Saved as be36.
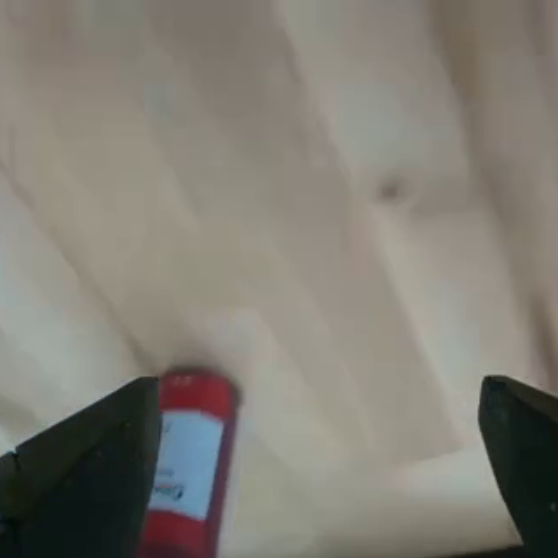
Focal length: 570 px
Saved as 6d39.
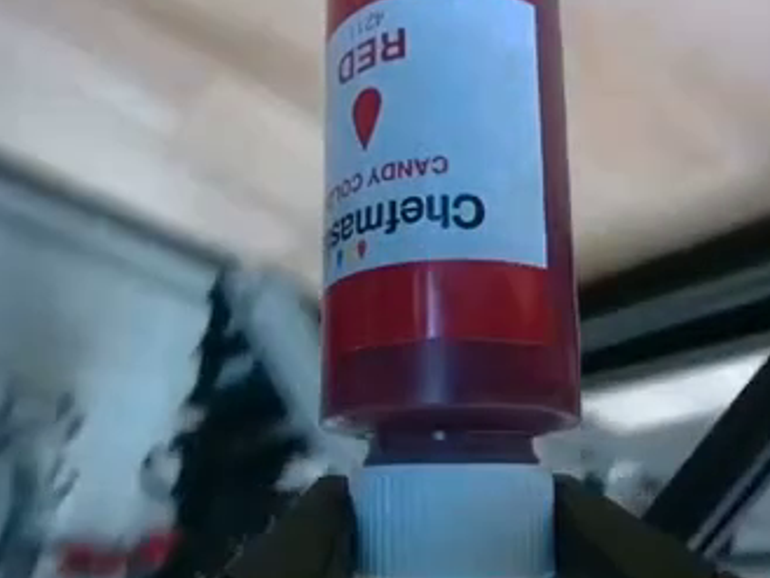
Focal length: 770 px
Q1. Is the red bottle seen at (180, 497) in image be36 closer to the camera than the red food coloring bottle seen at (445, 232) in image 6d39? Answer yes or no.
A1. No.

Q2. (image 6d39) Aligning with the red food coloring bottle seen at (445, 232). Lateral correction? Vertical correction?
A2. Left: 0.4 centimeters, up: 4.1 centimeters.

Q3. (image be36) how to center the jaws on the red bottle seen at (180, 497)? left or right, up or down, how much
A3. Left: 4.2 centimeters, down: 5.7 centimeters.

